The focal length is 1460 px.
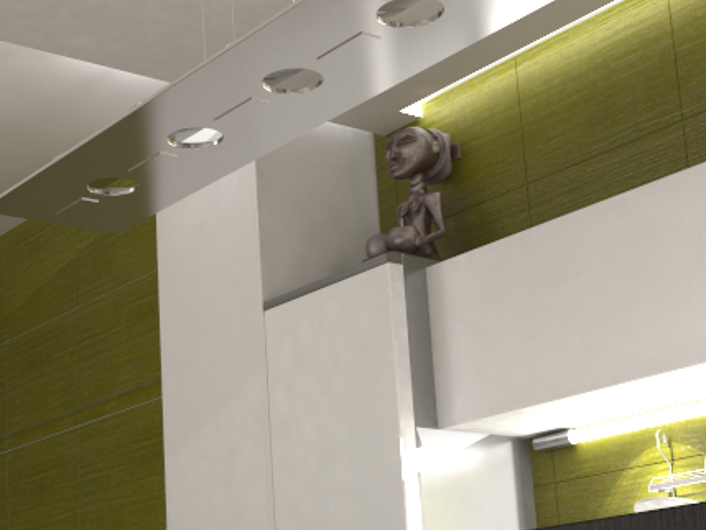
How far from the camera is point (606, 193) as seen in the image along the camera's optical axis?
3867 millimetres

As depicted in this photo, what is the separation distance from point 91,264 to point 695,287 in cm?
239

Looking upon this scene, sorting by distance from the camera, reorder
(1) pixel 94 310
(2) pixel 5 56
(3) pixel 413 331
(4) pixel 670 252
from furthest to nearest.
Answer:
(1) pixel 94 310 → (2) pixel 5 56 → (3) pixel 413 331 → (4) pixel 670 252

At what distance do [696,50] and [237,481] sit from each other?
1692mm

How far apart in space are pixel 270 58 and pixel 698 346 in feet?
4.19

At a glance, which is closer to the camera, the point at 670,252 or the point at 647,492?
the point at 670,252

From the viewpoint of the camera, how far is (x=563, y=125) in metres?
4.02

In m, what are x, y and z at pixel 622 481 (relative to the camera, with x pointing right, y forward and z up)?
(0.67, 3.68, -0.54)

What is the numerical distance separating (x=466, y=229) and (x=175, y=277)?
93cm

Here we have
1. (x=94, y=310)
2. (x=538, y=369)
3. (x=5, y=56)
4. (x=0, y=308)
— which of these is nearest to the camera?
(x=538, y=369)

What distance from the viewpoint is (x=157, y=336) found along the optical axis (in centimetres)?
457

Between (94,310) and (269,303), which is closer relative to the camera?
(269,303)

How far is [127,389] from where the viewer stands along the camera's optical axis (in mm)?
4665

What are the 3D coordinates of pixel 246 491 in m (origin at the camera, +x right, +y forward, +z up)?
(-0.30, 4.10, -0.64)

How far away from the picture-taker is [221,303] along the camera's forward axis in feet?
14.2

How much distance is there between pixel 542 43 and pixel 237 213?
39.0 inches

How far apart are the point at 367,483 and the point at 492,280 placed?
0.60 meters

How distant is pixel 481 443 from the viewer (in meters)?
3.82

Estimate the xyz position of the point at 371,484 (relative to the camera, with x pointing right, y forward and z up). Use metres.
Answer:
(0.05, 3.70, -0.56)

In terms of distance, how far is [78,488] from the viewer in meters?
4.82

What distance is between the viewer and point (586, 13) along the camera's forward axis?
12.7 feet

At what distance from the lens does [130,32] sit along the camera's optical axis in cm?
377

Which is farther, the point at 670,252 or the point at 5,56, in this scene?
the point at 5,56
